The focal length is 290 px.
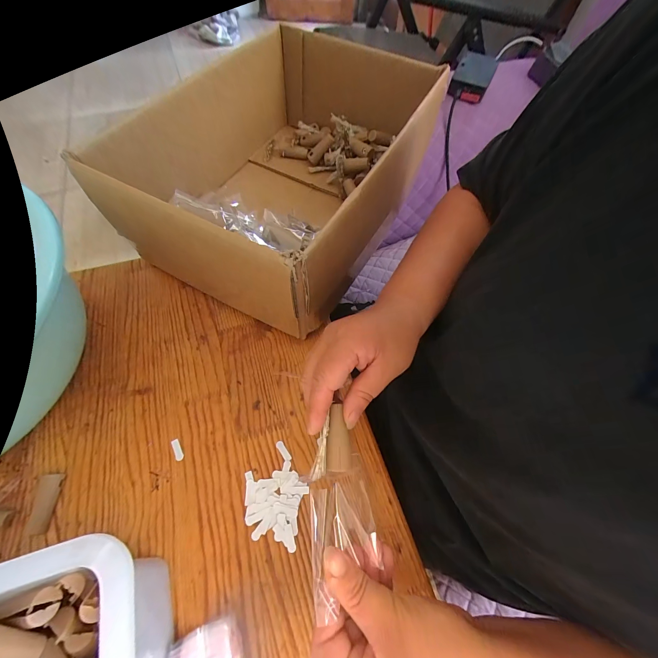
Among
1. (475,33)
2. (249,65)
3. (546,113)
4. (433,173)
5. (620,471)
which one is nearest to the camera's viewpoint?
(620,471)

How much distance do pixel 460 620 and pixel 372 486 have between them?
0.13 metres

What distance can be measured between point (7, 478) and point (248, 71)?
558 mm

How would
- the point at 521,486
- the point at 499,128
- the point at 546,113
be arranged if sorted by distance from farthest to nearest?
the point at 499,128
the point at 546,113
the point at 521,486

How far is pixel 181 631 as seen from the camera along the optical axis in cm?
23.9

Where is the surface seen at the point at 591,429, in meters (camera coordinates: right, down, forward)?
(0.152, 0.058, 0.167)

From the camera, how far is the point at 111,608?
16.4 centimetres

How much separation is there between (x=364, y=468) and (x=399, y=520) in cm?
5.5

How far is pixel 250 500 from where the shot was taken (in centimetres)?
28.4

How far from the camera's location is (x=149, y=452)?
1.001 ft

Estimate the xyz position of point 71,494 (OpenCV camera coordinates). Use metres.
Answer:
(-0.252, 0.162, 0.283)

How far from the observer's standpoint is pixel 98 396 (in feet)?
1.08

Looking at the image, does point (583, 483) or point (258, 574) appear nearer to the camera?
point (583, 483)

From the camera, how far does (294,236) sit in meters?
0.36

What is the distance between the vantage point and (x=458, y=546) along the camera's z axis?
0.976ft

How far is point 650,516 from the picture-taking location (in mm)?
139

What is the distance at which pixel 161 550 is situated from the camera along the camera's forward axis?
0.27 m

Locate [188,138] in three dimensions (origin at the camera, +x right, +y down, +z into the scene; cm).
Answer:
(-19.0, -25.9, 39.3)

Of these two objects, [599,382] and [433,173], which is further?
[433,173]

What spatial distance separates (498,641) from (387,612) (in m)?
0.06

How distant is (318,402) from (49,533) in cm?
28.9

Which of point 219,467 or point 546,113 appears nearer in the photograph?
point 546,113

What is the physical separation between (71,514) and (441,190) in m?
0.78
